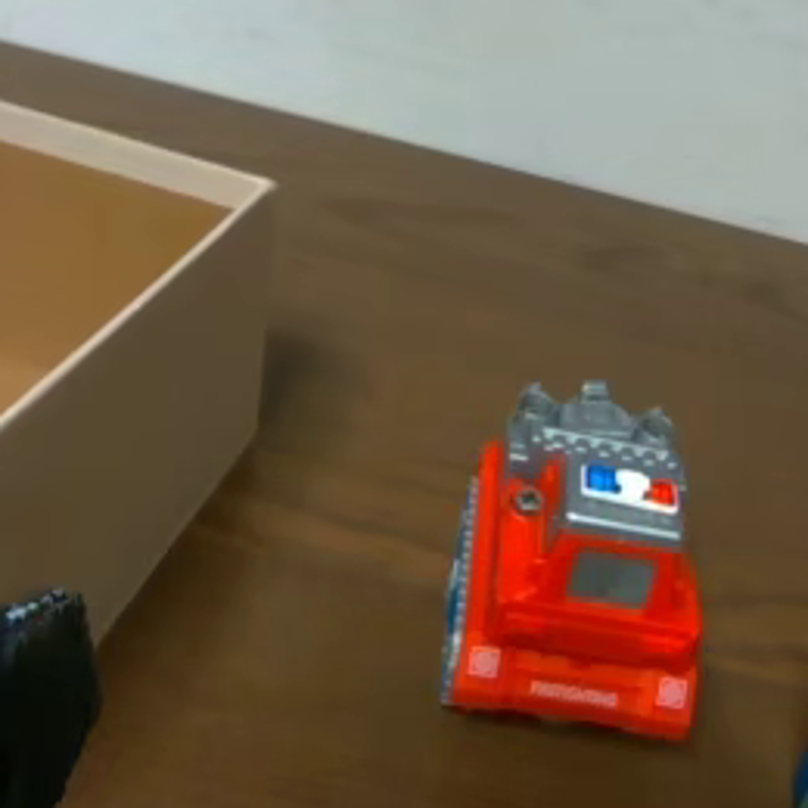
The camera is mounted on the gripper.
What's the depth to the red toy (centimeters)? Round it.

About 27 cm.

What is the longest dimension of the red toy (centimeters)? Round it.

About 10 cm.

